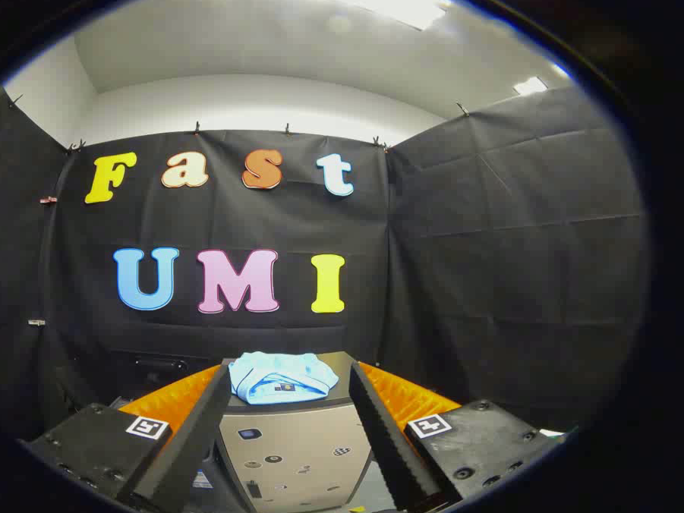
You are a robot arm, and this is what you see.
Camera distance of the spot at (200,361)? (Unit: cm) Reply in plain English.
The camera sees the spot at (200,361) at a depth of 59.7 cm.

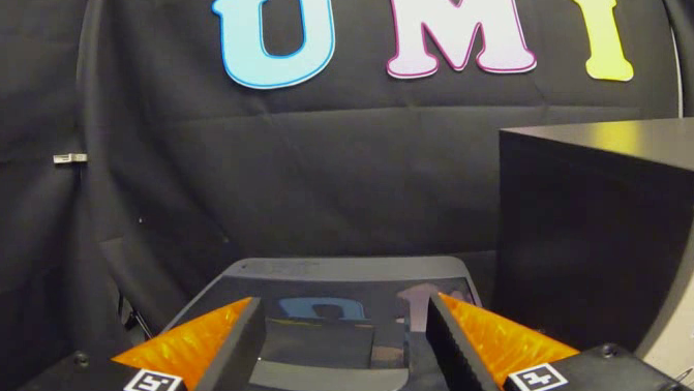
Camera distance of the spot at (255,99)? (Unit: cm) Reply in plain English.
The camera sees the spot at (255,99) at a depth of 61.4 cm.

